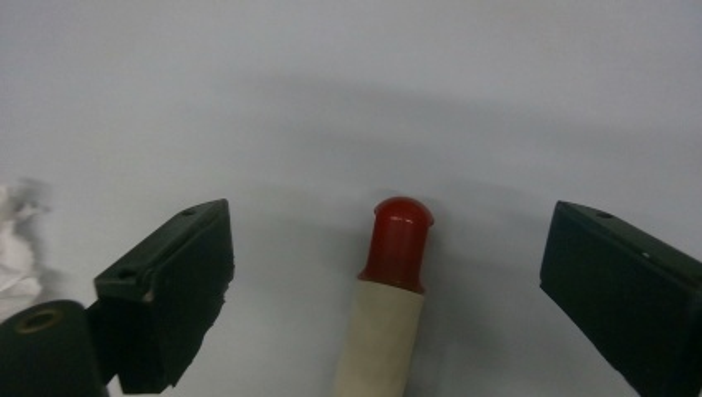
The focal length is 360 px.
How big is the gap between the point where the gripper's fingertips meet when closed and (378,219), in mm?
9

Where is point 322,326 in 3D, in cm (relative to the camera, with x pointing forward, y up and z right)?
(13.0, -4.7, -1.0)

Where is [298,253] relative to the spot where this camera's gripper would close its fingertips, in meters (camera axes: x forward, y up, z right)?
(0.027, -0.015, -0.029)

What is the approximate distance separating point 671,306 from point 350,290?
0.092m

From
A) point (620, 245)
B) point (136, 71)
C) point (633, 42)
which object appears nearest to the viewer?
point (620, 245)

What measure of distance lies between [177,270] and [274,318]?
73 mm

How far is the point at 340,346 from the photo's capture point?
0.128m

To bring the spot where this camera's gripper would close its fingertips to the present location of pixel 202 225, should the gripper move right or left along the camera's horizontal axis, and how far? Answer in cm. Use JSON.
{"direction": "left", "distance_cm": 4.1}

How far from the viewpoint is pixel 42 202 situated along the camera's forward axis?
0.521 feet

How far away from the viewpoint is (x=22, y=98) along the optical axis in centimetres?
17.9

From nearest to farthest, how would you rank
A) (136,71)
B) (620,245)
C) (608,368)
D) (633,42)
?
(620,245), (608,368), (633,42), (136,71)

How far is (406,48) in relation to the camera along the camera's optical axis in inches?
6.45

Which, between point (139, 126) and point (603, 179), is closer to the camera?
point (603, 179)

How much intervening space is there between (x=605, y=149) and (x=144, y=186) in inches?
7.48

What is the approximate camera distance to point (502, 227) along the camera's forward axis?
0.134 m

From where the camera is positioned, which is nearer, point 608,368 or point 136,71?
point 608,368

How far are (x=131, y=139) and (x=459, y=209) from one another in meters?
0.148

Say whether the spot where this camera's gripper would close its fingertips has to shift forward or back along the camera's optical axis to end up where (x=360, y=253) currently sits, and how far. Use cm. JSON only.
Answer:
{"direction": "forward", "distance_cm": 2.5}

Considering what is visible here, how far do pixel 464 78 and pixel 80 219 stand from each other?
17.7 cm

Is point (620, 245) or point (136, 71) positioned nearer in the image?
point (620, 245)

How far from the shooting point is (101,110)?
6.74 inches

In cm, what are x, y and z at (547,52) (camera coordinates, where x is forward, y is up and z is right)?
(15.5, 6.4, 8.6)

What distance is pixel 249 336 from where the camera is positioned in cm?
13.2

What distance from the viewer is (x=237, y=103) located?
0.538 ft

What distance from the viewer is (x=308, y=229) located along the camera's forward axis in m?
0.142

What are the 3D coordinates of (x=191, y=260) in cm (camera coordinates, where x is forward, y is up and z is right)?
(7.2, -1.3, -3.2)

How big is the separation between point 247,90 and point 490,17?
117mm
